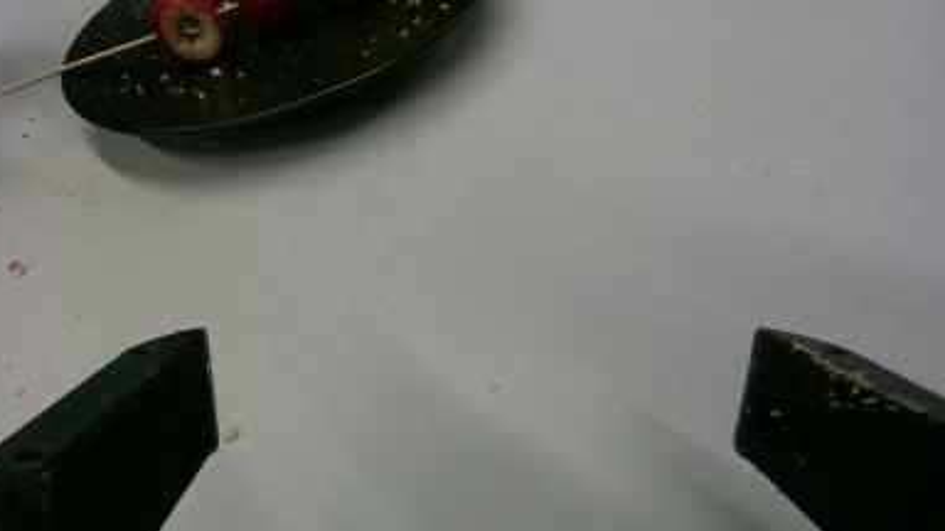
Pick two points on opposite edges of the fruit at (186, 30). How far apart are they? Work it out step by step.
True size ≈ 2.7 cm
Opposite edges: (156, 30), (220, 30)
Apparent size = 220 - 156 = 64 px
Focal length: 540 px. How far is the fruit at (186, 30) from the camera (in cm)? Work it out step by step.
Depth = focal length * true size / apparent size = 540 * 2.7 / 64 = 22.8 cm
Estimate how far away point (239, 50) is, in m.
0.25
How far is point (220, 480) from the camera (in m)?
0.13
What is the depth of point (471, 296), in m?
0.15
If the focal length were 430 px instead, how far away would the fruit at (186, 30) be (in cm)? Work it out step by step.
Depth = focal length * true size / apparent size = 430 * 2.7 / 64 = 18.1 cm
